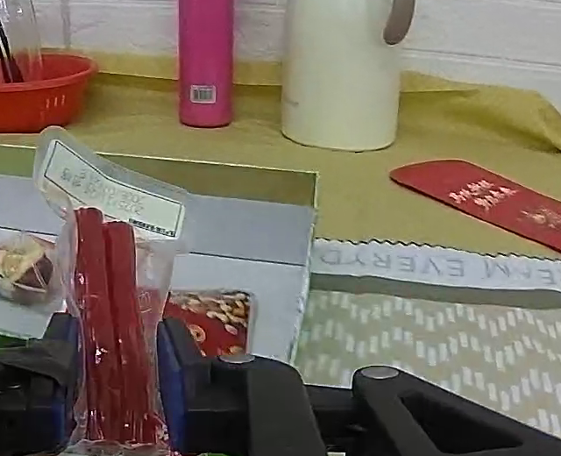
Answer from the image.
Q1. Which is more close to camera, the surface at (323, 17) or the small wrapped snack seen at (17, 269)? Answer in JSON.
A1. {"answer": "small wrapped snack seen at (17, 269)"}

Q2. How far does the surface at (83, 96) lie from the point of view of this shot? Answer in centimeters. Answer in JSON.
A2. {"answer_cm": 73.1}

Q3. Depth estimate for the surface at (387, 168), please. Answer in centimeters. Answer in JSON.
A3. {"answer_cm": 64.4}

